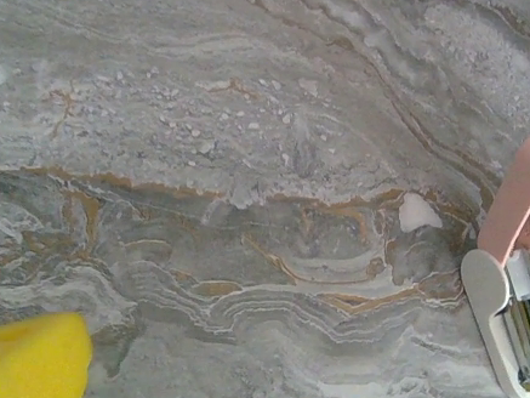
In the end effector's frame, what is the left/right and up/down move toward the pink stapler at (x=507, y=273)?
75 mm right and 52 mm down
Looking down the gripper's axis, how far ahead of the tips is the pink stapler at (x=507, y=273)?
approx. 86 mm
